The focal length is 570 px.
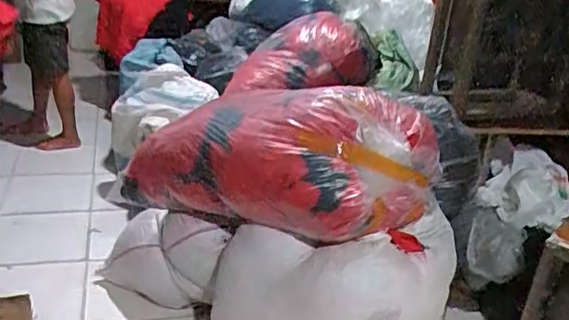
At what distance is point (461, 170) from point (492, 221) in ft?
0.95

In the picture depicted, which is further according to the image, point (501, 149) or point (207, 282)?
point (501, 149)

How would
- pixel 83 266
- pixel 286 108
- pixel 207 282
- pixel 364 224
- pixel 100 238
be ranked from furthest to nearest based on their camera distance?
pixel 100 238, pixel 83 266, pixel 207 282, pixel 286 108, pixel 364 224

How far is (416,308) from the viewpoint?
1496 millimetres

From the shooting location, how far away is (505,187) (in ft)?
7.47

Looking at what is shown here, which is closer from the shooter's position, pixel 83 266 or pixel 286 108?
pixel 286 108

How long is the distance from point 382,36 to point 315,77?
1.212 feet

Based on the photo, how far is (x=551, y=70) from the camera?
2094 millimetres

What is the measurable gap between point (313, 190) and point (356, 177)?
11.7 cm

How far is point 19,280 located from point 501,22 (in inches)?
84.95

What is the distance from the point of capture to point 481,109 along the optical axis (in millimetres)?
2207

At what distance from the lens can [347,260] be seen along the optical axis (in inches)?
60.19

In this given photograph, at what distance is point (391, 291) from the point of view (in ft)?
4.86

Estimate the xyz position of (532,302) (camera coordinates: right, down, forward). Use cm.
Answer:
(84.1, 48.3, 194.9)

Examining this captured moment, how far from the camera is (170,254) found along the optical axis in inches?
79.37

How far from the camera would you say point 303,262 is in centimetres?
160.6

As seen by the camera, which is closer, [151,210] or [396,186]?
[396,186]

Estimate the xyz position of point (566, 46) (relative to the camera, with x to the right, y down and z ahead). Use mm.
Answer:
(1008, -406, 2051)

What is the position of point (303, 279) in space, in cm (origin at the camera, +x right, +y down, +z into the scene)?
(5.2, 33.7, 162.2)

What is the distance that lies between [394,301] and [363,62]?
53.46 inches

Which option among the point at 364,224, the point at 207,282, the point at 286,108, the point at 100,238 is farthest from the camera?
the point at 100,238

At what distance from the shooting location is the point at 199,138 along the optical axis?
5.855 ft

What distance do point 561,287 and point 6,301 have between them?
2083 millimetres
